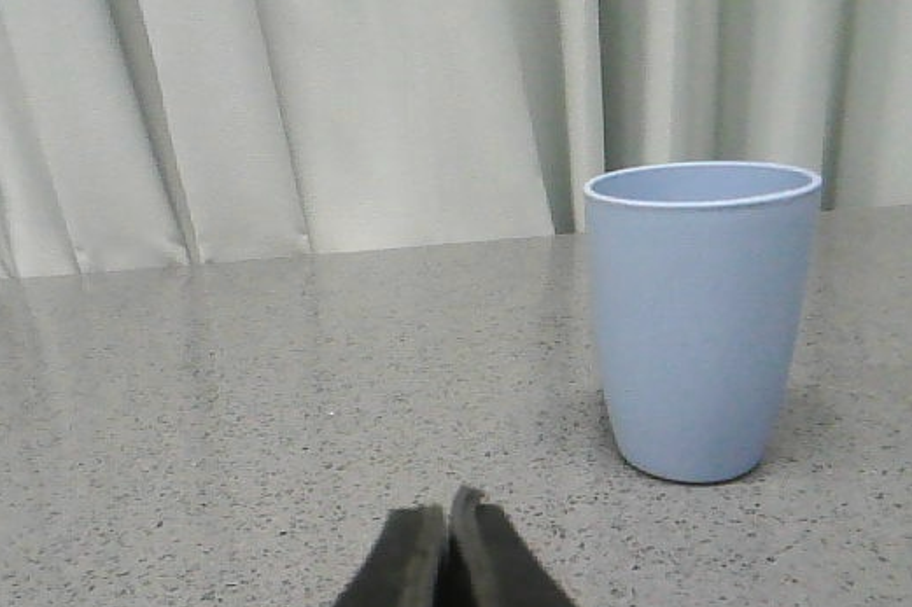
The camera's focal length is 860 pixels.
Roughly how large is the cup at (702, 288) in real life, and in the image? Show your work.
Actual span ≈ 12.1 cm
Edge pixels: (702, 161), (702, 481)
Span in the image = 481 - 161 = 320 px
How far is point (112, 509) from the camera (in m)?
0.326
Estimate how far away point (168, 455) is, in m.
0.366
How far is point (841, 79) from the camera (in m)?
0.688
